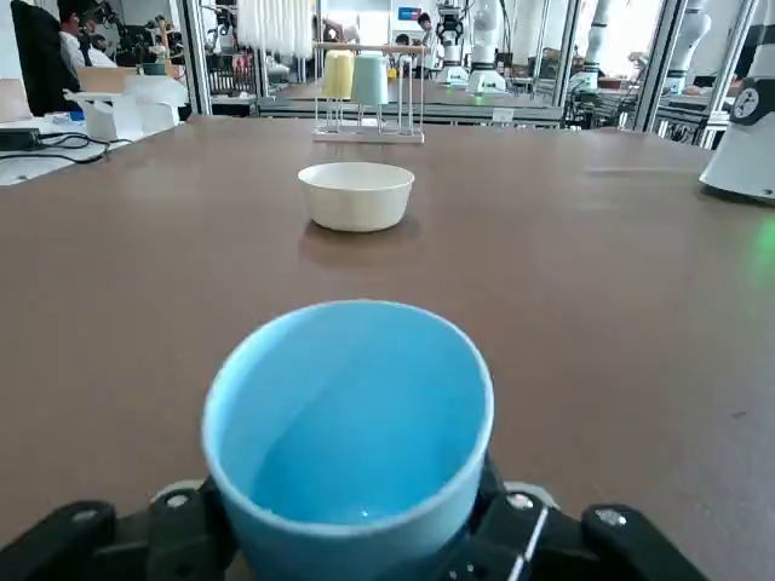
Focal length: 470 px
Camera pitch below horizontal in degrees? 26
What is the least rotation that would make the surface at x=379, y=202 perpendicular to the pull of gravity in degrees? 80
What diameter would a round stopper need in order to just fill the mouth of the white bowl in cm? 10.5
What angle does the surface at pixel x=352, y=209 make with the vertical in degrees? 9
